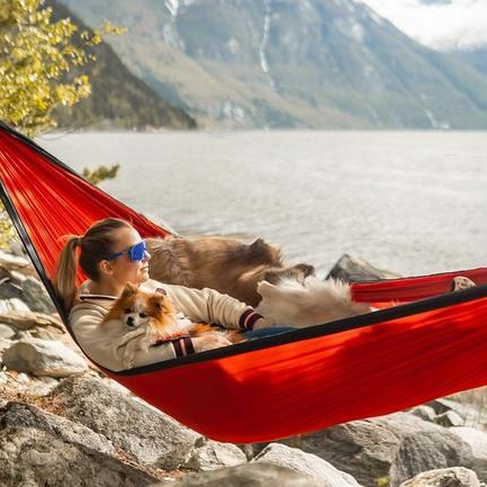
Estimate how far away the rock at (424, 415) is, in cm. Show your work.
Endpoints: (407, 411), (441, 422)
Real size: about 25.2 cm
Size in pixels = sqrt((441 - 407)^2 + (422 - 411)^2) = 36 px
Focal length: about 800 px
Depth = focal length * real size / size in pixels = 800 * 25.2 / 36 = 560.0 cm
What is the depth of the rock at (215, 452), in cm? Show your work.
Endpoints: (191, 449), (245, 462)
Real size: about 21.5 cm
Size in pixels = sqrt((245 - 191)^2 + (462 - 449)^2) = 56 px
Depth = focal length * real size / size in pixels = 800 * 21.5 / 56 = 307.1 cm
